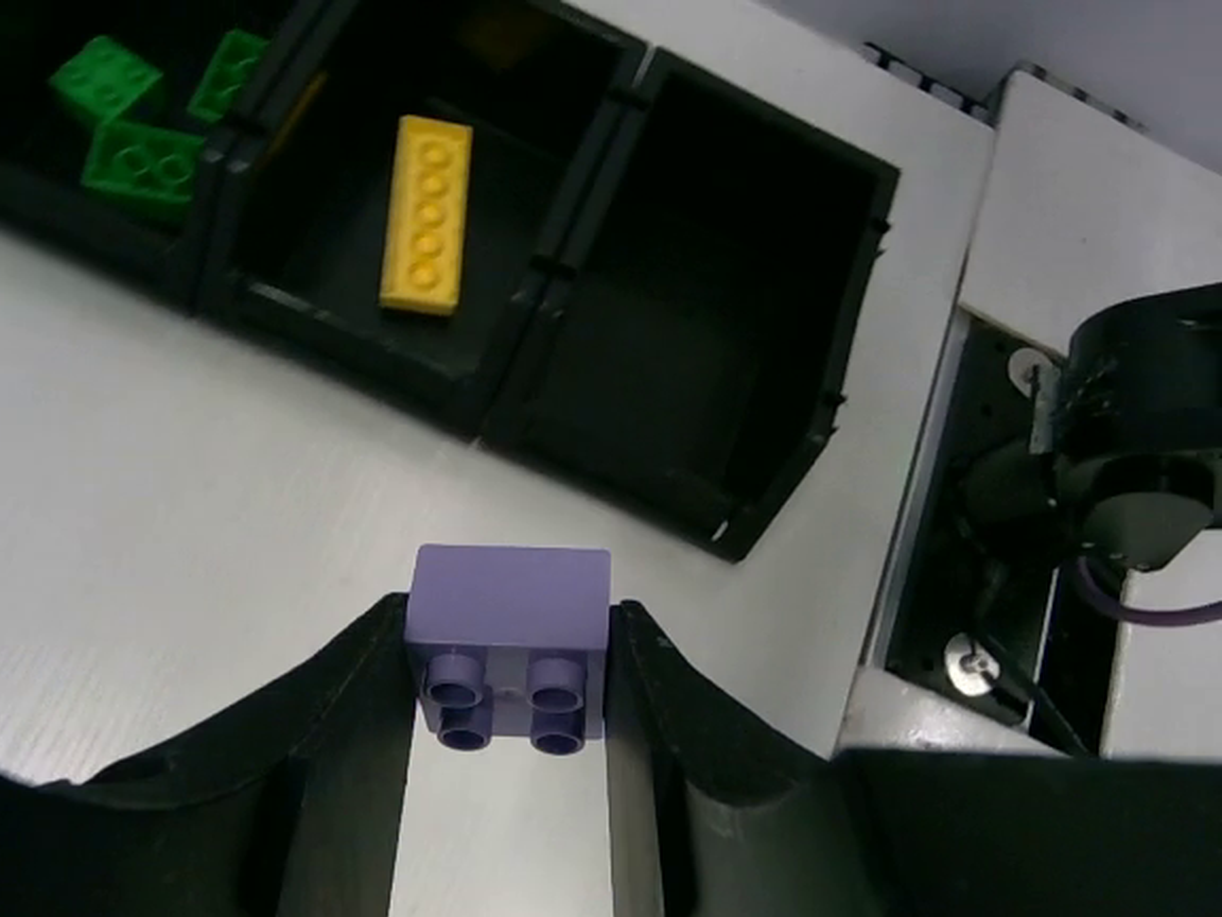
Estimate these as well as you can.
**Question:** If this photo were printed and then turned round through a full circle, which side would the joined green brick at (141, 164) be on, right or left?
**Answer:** left

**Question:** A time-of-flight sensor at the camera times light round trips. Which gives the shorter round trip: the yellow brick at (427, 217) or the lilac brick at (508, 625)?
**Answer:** the lilac brick

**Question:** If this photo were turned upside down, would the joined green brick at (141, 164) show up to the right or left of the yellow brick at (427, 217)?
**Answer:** right

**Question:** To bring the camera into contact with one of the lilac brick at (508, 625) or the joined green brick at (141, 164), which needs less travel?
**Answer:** the lilac brick

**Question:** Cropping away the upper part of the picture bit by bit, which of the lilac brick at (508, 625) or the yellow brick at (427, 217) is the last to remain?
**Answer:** the lilac brick

